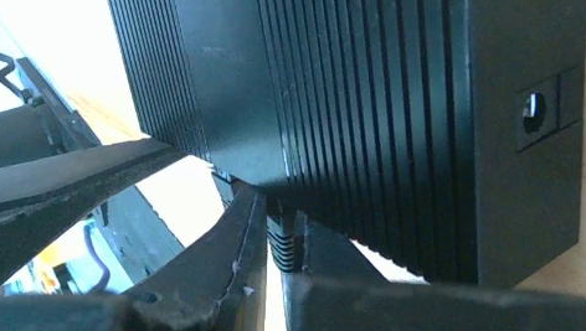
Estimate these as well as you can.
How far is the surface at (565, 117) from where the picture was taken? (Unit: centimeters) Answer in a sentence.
In camera coordinates, the surface at (565, 117) has a depth of 8.1 cm.
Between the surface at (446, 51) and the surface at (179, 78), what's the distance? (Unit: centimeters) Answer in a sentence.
The surface at (179, 78) lies at a distance from the surface at (446, 51) of about 9.0 cm.
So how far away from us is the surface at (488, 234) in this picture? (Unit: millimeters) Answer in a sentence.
The estimated depth of the surface at (488, 234) from the camera is 76 mm.
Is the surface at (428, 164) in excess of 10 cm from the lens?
no
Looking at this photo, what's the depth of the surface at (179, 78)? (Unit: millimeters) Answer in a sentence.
From the lens, the surface at (179, 78) is about 142 mm away.
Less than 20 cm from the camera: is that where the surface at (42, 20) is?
no
